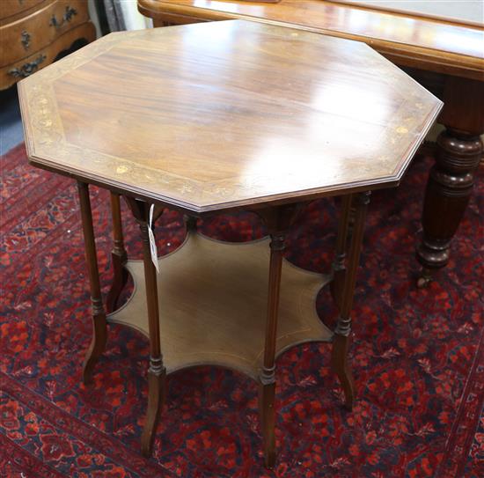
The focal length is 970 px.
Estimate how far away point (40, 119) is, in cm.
191.3
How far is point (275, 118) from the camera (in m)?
1.945
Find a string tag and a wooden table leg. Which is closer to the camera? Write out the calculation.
String tag: at (152, 240), depth ≈ 191.2 cm
Wooden table leg: at (267, 371), depth ≈ 210.9 cm
Depths: 191.2 < 210.9
Answer: string tag
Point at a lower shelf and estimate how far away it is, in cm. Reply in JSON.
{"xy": [223, 305], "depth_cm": 235.6}
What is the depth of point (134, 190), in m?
1.751
